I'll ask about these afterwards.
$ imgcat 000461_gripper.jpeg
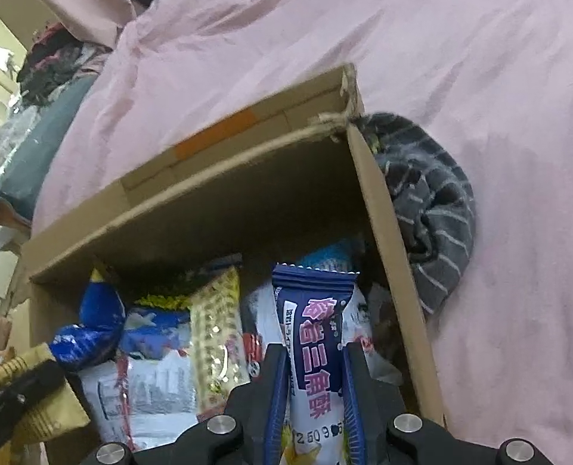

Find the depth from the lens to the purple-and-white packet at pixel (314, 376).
approx. 10.7 centimeters
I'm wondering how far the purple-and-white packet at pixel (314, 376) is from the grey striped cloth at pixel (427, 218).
approx. 16.5 centimeters
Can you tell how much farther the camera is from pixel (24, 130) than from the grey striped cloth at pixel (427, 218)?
approx. 47.4 centimeters
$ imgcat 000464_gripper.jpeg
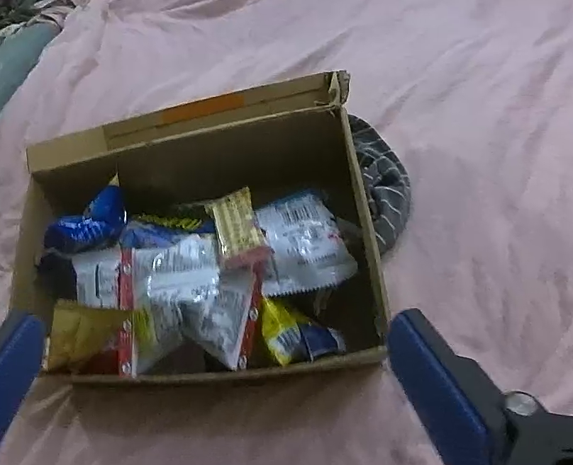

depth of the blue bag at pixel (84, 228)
approx. 31.8 centimeters
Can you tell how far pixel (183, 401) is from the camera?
approx. 32.4 centimeters
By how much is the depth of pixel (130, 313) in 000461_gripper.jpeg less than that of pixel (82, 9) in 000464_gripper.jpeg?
56.9 centimeters
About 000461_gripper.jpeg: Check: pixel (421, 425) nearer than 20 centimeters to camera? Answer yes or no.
yes
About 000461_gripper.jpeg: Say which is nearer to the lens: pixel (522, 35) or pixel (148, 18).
pixel (522, 35)
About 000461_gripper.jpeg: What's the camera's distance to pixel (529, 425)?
approx. 15.8 centimeters
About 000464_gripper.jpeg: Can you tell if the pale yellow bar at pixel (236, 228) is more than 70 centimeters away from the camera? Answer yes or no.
no
